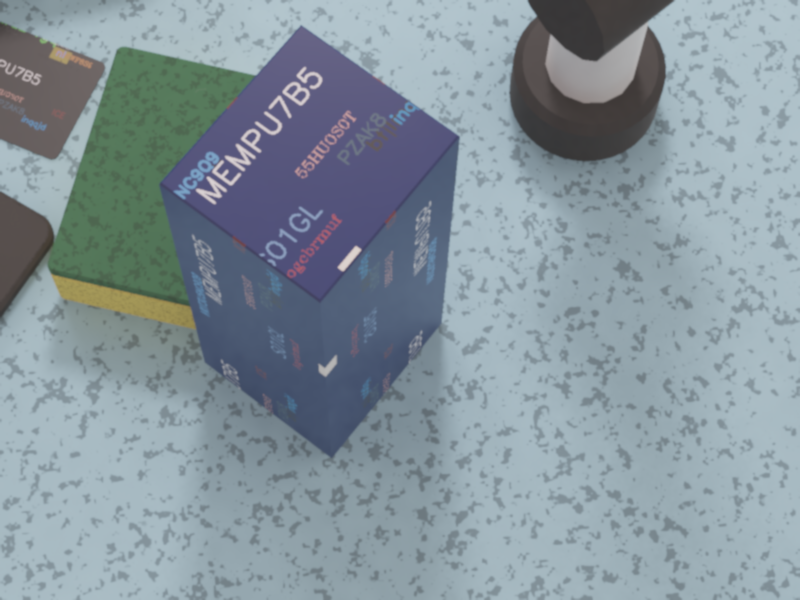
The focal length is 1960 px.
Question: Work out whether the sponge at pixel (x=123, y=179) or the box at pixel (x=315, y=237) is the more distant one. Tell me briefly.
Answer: Farther: the sponge

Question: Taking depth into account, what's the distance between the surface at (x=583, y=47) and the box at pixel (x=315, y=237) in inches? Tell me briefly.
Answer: 7.2 in

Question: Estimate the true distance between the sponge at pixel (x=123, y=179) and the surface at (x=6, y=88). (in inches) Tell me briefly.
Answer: The distance is about 3.7 in.

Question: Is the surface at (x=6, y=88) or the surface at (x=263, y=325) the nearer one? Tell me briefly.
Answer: The surface at (x=263, y=325) is nearer.

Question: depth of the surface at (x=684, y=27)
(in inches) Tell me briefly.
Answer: Roughly 36.4 in from the viewpoint.

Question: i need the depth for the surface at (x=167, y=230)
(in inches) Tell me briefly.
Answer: I'd say 33.3 in.

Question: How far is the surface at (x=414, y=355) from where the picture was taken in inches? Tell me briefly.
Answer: Looks like 34.0 in.

